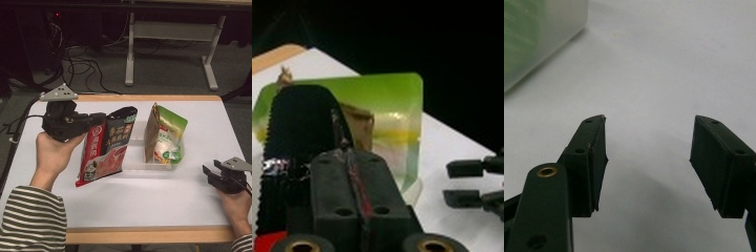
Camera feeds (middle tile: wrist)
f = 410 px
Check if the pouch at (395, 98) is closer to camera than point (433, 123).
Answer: yes
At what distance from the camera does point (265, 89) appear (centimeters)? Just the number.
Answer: 34.0
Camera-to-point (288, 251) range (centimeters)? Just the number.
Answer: 6.7
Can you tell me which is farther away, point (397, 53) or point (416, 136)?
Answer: point (397, 53)
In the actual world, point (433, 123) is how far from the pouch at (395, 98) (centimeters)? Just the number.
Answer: 30.8
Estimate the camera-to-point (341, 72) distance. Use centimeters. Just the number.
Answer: 67.5
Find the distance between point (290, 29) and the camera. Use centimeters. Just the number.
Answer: 154.9
